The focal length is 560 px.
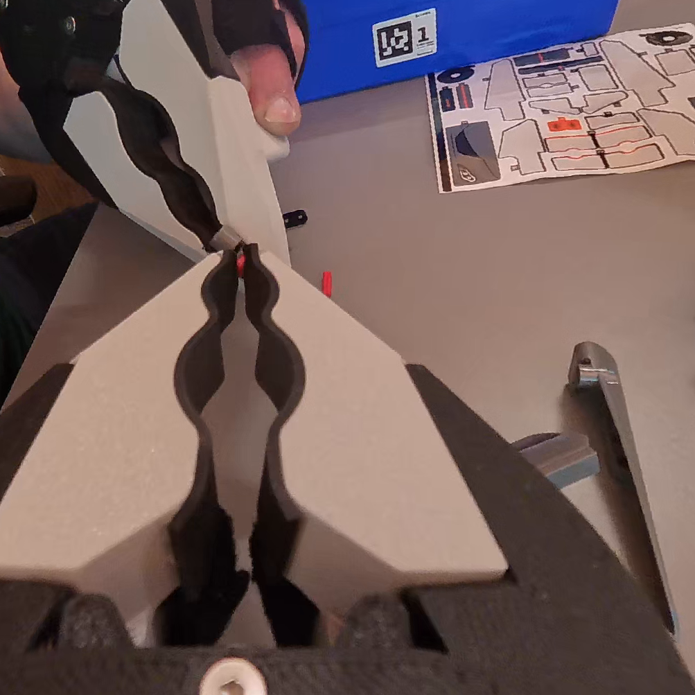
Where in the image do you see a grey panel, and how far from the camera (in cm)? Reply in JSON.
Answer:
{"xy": [619, 451], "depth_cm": 20.5}

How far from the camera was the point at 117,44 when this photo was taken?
0.18 meters

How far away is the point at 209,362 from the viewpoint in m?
0.10

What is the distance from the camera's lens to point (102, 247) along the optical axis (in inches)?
12.89

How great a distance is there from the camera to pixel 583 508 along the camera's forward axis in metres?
0.20

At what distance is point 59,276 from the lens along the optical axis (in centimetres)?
40.8

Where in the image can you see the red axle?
[241,262]

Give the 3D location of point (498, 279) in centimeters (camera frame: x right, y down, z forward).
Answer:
(6.5, -3.3, 27.0)

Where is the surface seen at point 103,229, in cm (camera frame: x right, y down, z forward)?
(-16.1, -7.9, 33.9)

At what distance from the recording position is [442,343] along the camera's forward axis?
0.821ft

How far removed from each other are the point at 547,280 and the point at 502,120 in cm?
13.3

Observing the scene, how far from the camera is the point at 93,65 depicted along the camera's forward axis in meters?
0.18

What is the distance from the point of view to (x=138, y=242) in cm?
32.6

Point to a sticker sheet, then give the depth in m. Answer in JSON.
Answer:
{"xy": [596, 105], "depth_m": 0.345}
